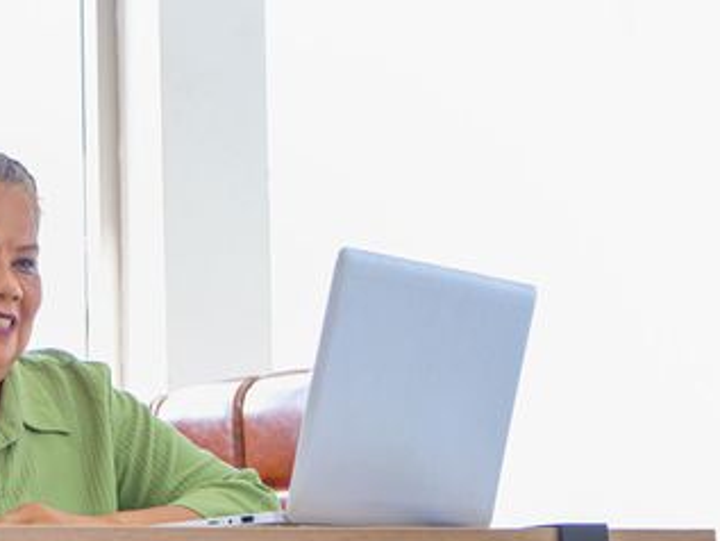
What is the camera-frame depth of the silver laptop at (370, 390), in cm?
203.7
